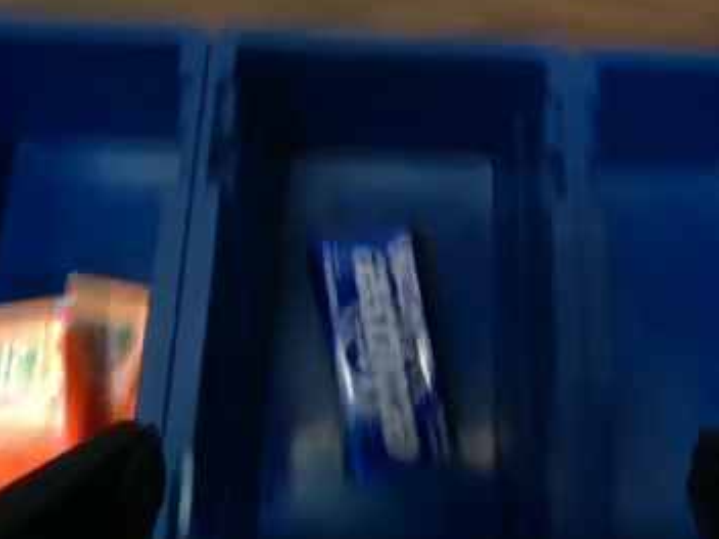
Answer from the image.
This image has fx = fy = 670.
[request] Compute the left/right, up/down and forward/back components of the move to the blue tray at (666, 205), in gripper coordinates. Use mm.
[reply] right 88, down 45 and forward 163
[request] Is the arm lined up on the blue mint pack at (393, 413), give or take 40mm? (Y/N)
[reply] N
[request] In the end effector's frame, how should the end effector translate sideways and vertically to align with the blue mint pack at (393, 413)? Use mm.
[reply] left 15 and down 88
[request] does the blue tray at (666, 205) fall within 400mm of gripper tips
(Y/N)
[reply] Y
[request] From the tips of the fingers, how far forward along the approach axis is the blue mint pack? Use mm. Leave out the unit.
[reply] 93
